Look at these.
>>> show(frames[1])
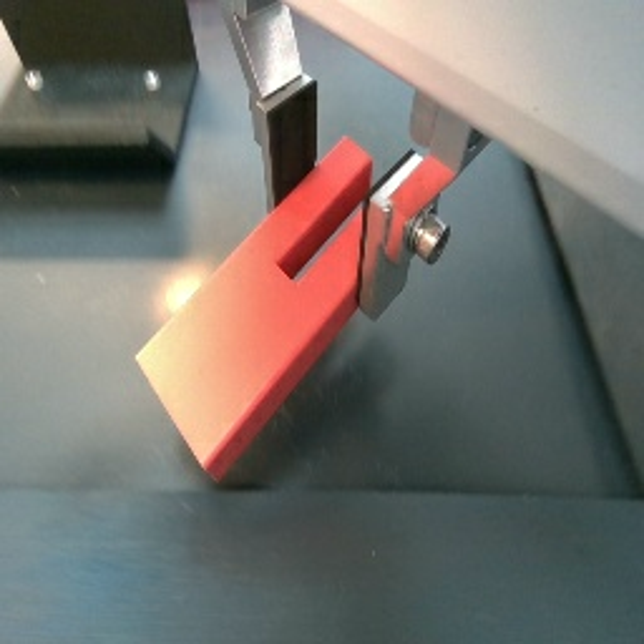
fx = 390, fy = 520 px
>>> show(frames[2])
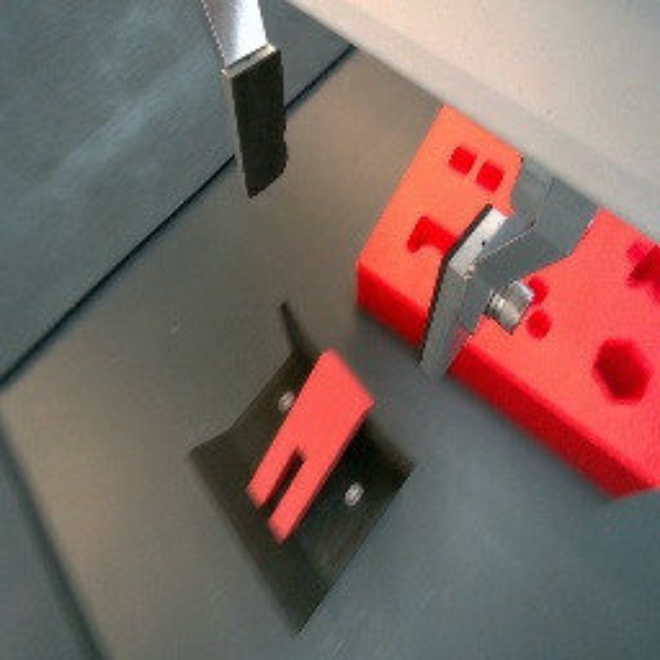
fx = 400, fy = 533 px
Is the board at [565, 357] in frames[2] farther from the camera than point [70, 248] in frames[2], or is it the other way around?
point [70, 248] in frames[2]
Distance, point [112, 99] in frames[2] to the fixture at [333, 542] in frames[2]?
34.3 centimeters
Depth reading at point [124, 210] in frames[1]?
21.5 centimeters
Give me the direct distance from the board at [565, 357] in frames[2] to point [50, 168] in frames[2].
43.0 centimeters
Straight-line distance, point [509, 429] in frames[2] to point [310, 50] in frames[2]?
34.5 centimeters
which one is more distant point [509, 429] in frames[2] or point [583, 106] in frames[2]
point [509, 429] in frames[2]
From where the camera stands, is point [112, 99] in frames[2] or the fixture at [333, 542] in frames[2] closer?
the fixture at [333, 542] in frames[2]
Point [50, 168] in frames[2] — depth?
34.7 centimeters
